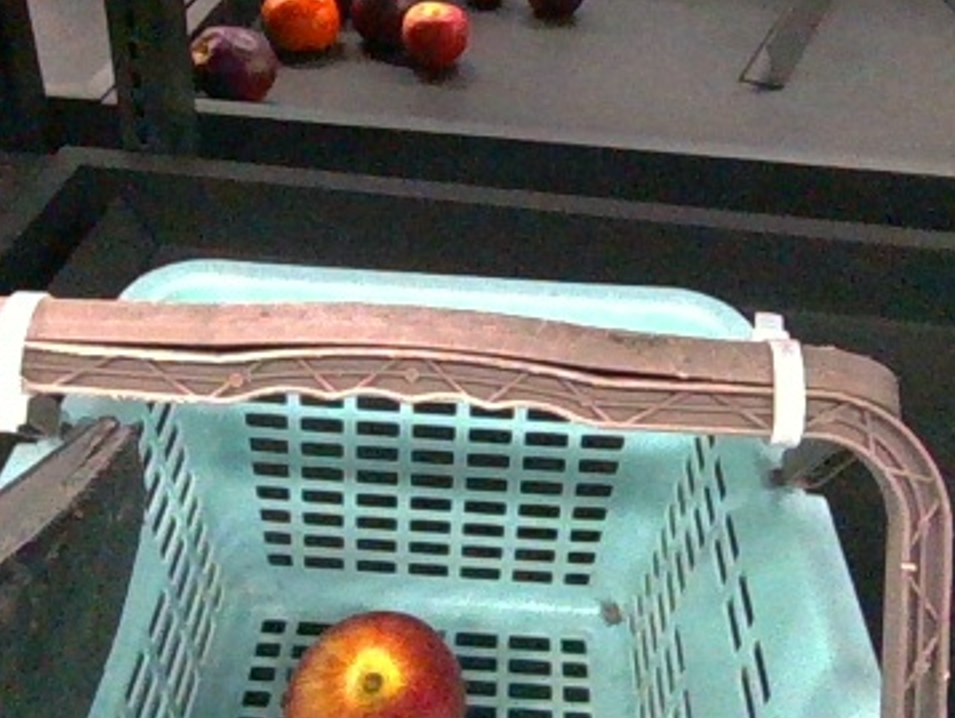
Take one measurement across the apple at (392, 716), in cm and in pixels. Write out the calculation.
True size: about 7.6 cm
Opposite edges: (284, 716), (465, 716)
Size in pixels = 465 - 284 = 181 px
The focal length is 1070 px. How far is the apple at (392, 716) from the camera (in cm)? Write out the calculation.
Depth = focal length * true size / size in pixels = 1070 * 7.6 / 181 = 44.9 cm
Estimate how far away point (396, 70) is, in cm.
119.2
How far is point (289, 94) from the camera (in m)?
1.118
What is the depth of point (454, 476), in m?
0.515
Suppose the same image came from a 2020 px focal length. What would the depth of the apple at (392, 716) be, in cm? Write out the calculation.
Depth = focal length * true size / size in pixels = 2020 * 7.6 / 181 = 84.8 cm
